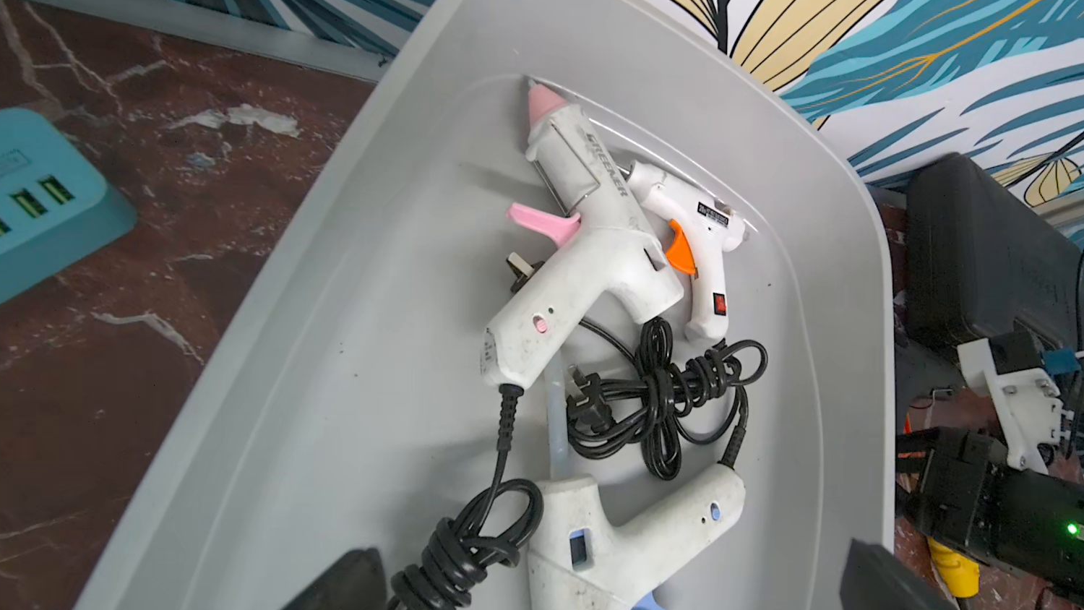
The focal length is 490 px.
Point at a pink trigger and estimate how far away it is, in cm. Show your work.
Pixel: (558, 228)
Endpoints: (513, 221), (577, 232)
Size in pixels = √((577 − 513)² + (232 − 221)²) = 65 px
True size ≈ 3.9 cm
Depth = focal length × true size ÷ size in pixels = 490 × 3.9 ÷ 65 = 29.4 cm
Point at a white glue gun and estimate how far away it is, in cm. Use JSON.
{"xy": [597, 569], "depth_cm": 24.7}
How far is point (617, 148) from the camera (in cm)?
35.8
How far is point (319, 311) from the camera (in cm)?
21.6
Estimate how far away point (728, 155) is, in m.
0.368
